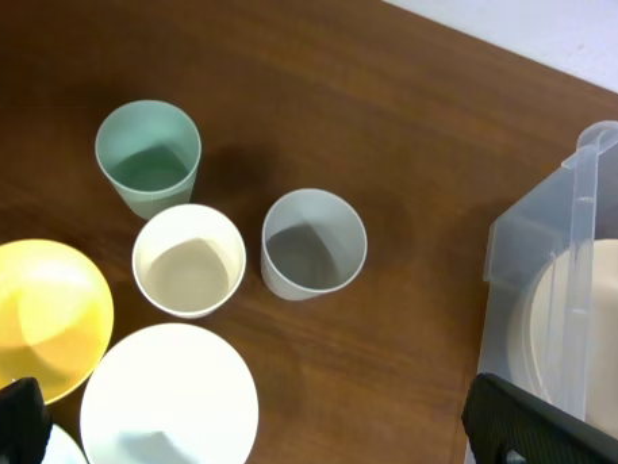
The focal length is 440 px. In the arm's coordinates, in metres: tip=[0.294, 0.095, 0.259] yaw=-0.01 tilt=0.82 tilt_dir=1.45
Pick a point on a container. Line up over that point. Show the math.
Container: at (615, 195)
Going straight down, the gripper lands at: (218, 404)
Error right in the picture: about 0.316 m
Error up in the picture: about 0.164 m
Picture right, in the arm's axes = (cos(yaw), sin(yaw)) = (cos(-0.01), sin(-0.01)) = (1.000, -0.010)
Picture up, in the arm's axes = (-sin(yaw), cos(yaw)) = (0.010, 1.000)
Move = error right * picture right + error up * picture up = 0.316 * (1.000, -0.010) + 0.164 * (0.010, 1.000) = (0.318, 0.161) m
New position = tip + move = (0.294, 0.095) + (0.318, 0.161) = (0.612, 0.256) m
Distance to move = sqrt(0.318^2 + 0.161^2) = 0.356 m
Lined up to begin with (within 0.02 m)? 0.356 >= 0.02, so no
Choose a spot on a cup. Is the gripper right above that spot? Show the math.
Cup: at (315, 237)
Going straight down, the gripper lands at: (218, 404)
Error right in the picture: about 0.078 m
Error up in the picture: about 0.139 m
Picture right, in the arm's axes = (cos(yaw), sin(yaw)) = (cos(-0.01), sin(-0.01)) = (1.000, -0.010)
Picture up, in the arm's axes = (-sin(yaw), cos(yaw)) = (0.010, 1.000)
Move = error right * picture right + error up * picture up = 0.078 * (1.000, -0.010) + 0.139 * (0.010, 1.000) = (0.079, 0.138) m
New position = tip + move = (0.294, 0.095) + (0.079, 0.138) = (0.373, 0.233) m
Distance to move = sqrt(0.079^2 + 0.138^2) = 0.159 m
Lined up (within 0.02 m)? 0.159 >= 0.02, so no
